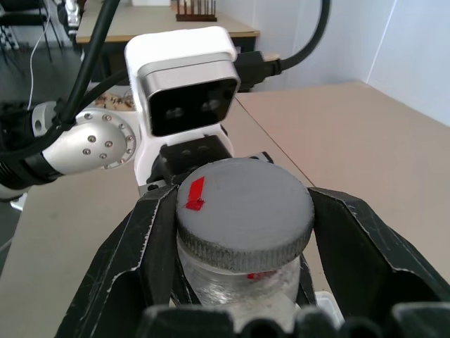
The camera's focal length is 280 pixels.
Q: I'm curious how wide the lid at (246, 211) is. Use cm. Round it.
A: 4 cm.
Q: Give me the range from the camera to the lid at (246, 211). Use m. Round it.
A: 0.09 m.
